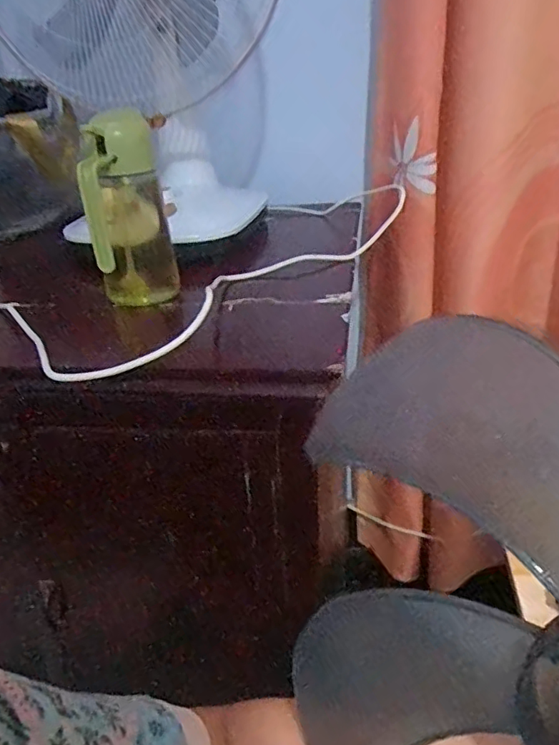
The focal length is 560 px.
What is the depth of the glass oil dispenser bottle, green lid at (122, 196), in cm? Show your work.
Opposite edges: (104, 112), (145, 306)
True size ≈ 19.9 cm
Size in pixels = sqrt((145 - 104)^2 + (306 - 112)^2) = 198 px
Depth = focal length * true size / size in pixels = 560 * 19.9 / 198 = 56.3 cm
